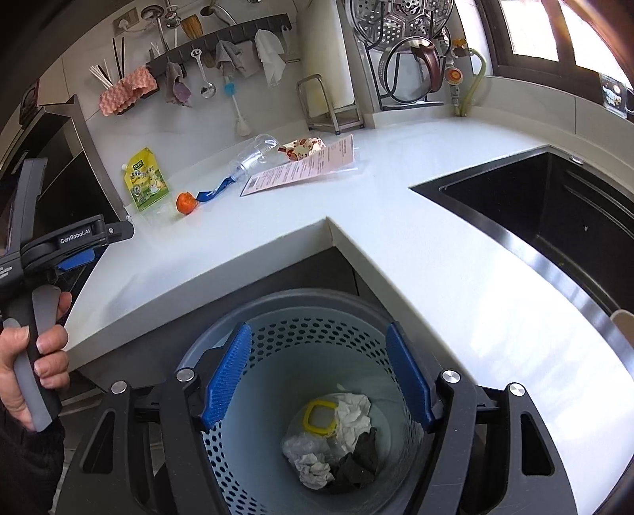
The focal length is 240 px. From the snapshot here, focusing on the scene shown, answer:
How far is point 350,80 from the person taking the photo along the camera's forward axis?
1.279 feet

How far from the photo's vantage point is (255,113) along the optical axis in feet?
2.009

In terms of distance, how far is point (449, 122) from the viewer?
46.8 centimetres

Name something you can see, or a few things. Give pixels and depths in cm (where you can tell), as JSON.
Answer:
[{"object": "perforated grey waste basket", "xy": [301, 321], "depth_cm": 28.2}, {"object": "dark scrap", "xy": [360, 456], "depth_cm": 28.7}, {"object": "crinkled clear wrapper", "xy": [299, 445]}, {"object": "yellow plastic ring", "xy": [319, 416]}]

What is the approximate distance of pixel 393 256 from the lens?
0.170 metres

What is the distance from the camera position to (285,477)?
283mm

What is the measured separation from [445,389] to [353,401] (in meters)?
0.350

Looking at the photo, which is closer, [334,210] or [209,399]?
[209,399]

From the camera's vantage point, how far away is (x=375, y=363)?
266 millimetres

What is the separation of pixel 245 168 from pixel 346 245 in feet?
0.905

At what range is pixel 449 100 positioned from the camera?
485 millimetres

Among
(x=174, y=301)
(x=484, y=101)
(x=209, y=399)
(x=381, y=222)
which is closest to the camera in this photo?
(x=209, y=399)

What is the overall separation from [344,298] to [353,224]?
7.1cm

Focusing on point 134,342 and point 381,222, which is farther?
point 134,342

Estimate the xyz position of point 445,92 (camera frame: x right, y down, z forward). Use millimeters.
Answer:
(346, -484, 466)

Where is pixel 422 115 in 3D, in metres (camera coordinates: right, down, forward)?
(0.274, -0.409, 0.505)

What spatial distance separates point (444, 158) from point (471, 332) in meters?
0.280

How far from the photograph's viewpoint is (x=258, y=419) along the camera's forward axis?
324 mm
